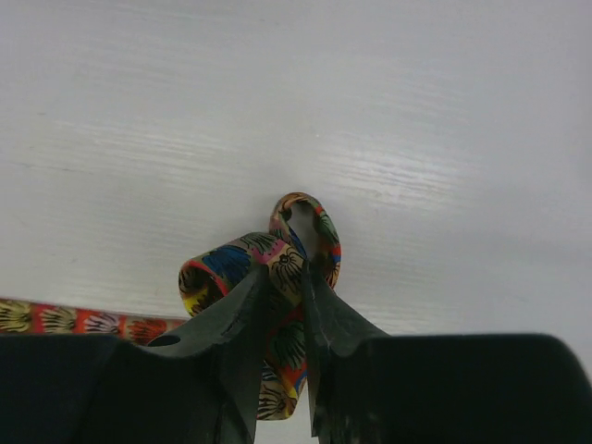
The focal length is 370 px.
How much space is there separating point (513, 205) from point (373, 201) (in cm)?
7.3

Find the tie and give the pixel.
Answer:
[215,269]

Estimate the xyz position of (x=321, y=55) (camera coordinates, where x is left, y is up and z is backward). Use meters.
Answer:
(-0.011, 0.081, -0.174)

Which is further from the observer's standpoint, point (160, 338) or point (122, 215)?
point (122, 215)

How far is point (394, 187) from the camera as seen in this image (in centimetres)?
18.1

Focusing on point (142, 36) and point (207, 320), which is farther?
point (142, 36)

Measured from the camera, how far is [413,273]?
0.609 ft

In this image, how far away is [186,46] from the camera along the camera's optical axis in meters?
0.171

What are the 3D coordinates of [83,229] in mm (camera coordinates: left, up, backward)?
(104, -3, -176)

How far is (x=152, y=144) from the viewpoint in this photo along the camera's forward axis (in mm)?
174

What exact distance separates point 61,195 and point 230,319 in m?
0.136

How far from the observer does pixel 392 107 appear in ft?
0.583

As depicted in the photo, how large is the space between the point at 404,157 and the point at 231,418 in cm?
14.6

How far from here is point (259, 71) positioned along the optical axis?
17.4cm

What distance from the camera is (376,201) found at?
182mm

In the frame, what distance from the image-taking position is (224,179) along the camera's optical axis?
177mm

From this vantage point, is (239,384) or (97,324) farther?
(97,324)

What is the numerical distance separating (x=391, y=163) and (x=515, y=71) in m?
0.076
